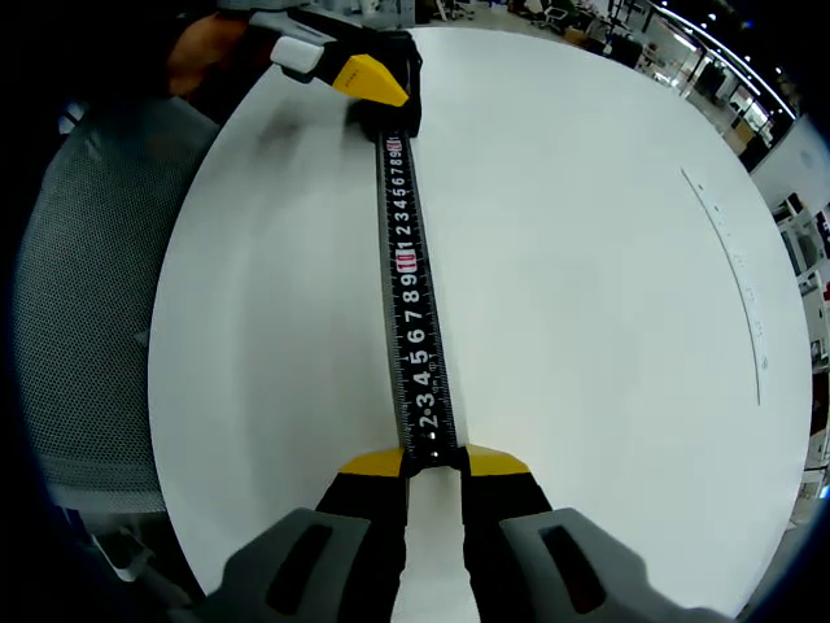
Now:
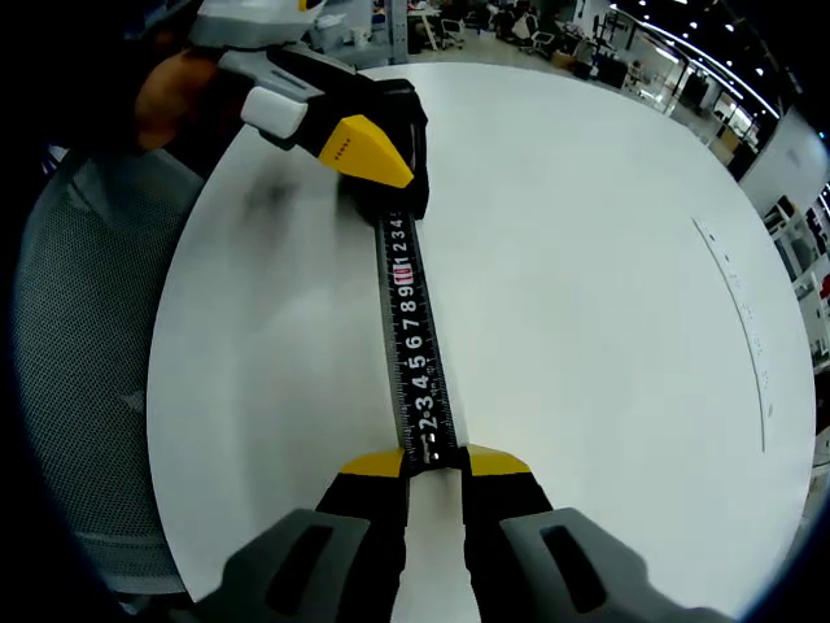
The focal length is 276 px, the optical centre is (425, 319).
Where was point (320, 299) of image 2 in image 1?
[325, 200]
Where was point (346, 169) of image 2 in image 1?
[354, 94]
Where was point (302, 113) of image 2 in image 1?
[320, 54]
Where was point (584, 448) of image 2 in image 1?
[562, 337]
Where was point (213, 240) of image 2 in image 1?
[230, 170]
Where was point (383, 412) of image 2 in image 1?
[370, 284]
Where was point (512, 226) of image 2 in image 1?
[496, 151]
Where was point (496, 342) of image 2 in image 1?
[475, 232]
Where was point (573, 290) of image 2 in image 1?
[550, 201]
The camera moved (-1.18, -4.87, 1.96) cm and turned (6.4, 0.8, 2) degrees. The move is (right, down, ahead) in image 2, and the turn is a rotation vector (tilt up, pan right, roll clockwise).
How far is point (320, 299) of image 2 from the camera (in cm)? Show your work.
In image 1: (325, 200)
Lens distortion: too large to triangulate
Depth ≈ 15.9 cm
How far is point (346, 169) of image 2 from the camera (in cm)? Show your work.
In image 1: (354, 94)
Lens distortion: too large to triangulate
Depth ≈ 12.3 cm
